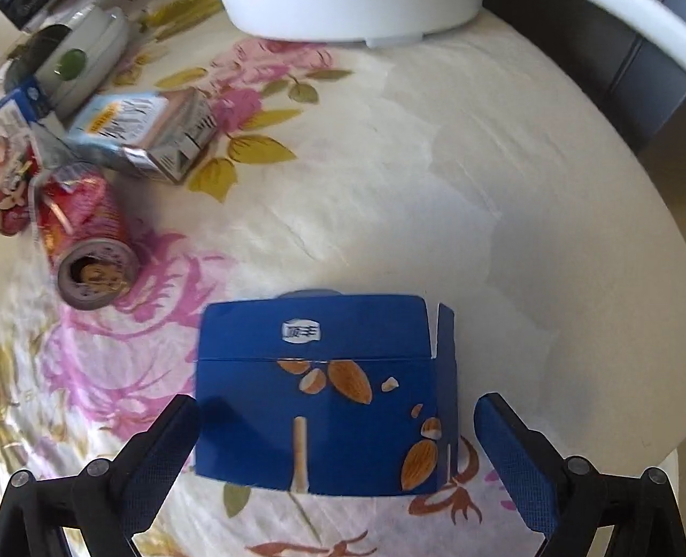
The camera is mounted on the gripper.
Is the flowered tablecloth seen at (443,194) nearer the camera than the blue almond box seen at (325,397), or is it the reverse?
The blue almond box is nearer the lens.

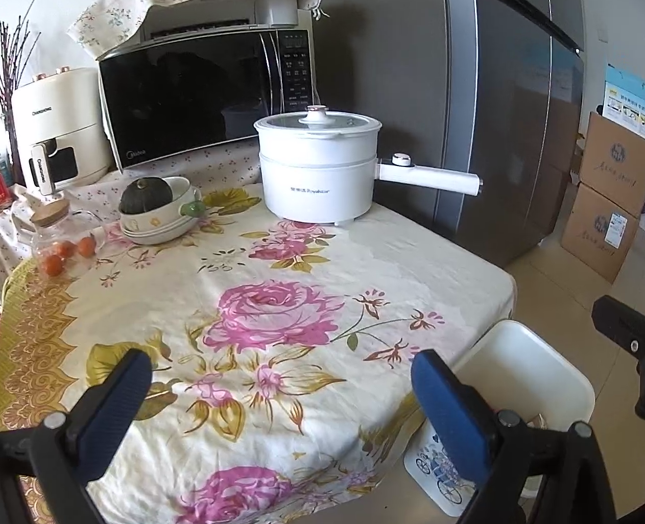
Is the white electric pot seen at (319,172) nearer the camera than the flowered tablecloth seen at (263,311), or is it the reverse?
The flowered tablecloth is nearer the lens.

